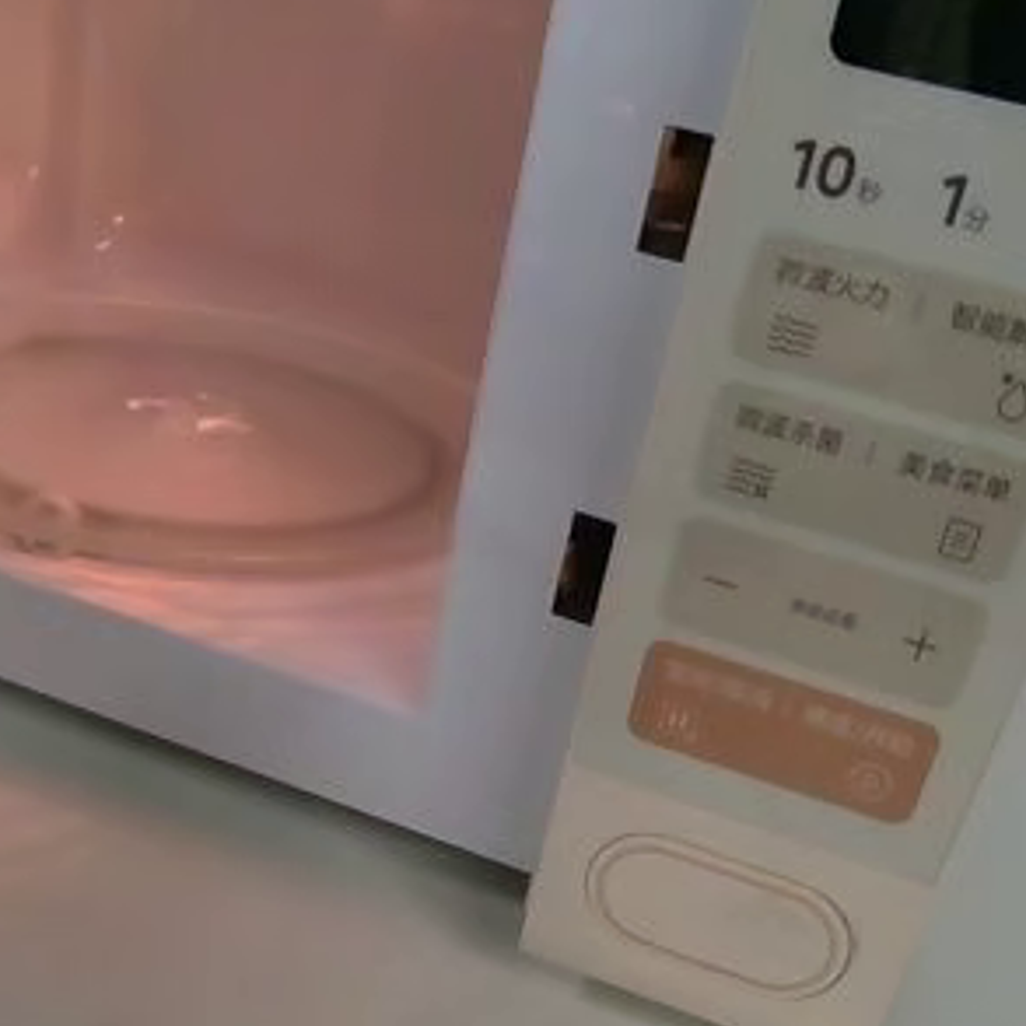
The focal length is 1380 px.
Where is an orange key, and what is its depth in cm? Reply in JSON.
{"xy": [786, 740], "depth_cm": 27.4}
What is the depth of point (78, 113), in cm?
56.0
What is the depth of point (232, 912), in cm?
33.0
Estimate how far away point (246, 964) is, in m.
0.32
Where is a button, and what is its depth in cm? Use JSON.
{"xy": [716, 915], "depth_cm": 29.6}
